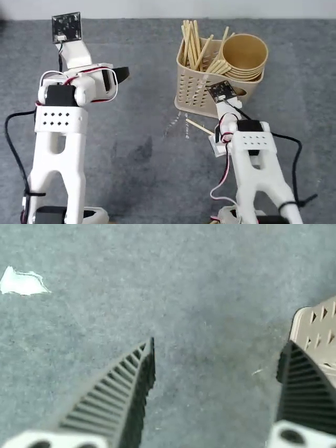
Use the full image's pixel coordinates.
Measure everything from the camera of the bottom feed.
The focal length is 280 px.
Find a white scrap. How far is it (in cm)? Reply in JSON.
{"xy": [21, 282], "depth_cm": 27.3}
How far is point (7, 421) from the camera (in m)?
0.235
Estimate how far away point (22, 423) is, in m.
0.236
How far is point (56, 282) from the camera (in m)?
0.278
